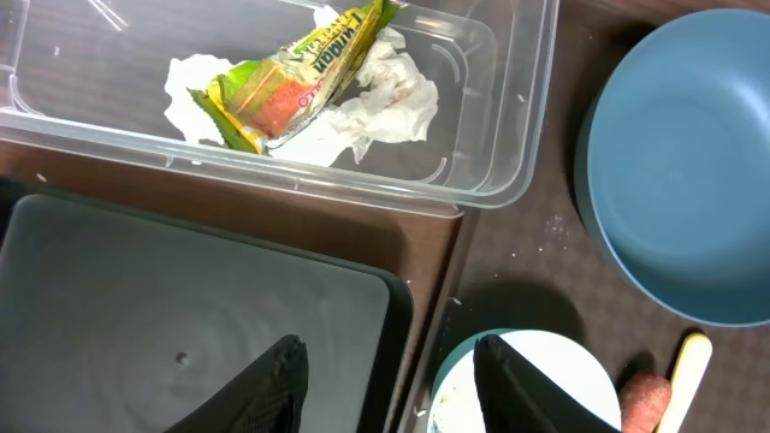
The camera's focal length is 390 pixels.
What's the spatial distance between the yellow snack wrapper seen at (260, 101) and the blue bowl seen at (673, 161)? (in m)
About 0.299 meters
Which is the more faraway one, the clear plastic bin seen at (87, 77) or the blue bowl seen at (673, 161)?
The blue bowl
